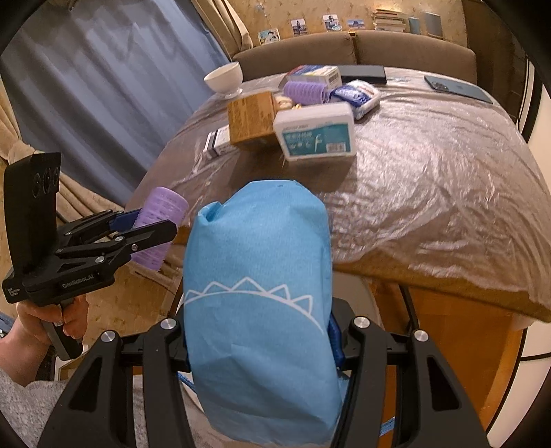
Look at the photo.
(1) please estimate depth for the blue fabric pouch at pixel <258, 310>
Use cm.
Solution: Measured from the camera, the blue fabric pouch at pixel <258, 310> is 6.7 centimeters away.
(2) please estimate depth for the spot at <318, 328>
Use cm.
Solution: The range from the camera to the spot at <318, 328> is 6.7 centimeters.
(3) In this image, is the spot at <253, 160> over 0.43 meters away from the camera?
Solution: no
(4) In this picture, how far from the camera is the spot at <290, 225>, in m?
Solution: The spot at <290, 225> is at a depth of 0.083 meters.
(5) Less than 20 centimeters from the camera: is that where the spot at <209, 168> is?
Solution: no
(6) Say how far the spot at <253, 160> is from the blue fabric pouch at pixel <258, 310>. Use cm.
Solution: In the real scene, the spot at <253, 160> and the blue fabric pouch at pixel <258, 310> are separated by 22.1 centimeters, point to point.
